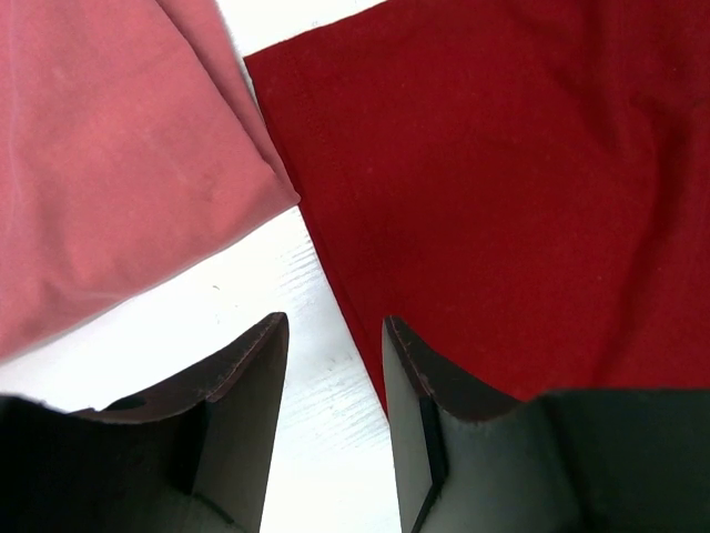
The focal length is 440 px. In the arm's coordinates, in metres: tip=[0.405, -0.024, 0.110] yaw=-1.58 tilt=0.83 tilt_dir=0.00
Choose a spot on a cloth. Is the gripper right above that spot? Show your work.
Cloth: at (496, 160)
Spot straight below the gripper: (342, 295)
Offset right in the picture: about 0.081 m
Offset up in the picture: about 0.073 m
Picture right, in the arm's axes = (cos(yaw), sin(yaw)) = (cos(-1.58), sin(-1.58)) = (-0.009, -1.000)
Picture up, in the arm's axes = (-sin(yaw), cos(yaw)) = (1.000, -0.009)
Move = offset right * picture right + offset up * picture up = 0.081 * (-0.009, -1.000) + 0.073 * (1.000, -0.009) = (0.072, -0.082) m
Target = tip + move = (0.405, -0.024) + (0.072, -0.082) = (0.477, -0.106) m
Length of the move = sqrt(0.072^2 + (-0.082)^2) = 0.109 m
Lined up (within 0.02 m)? 0.109 >= 0.02, so no
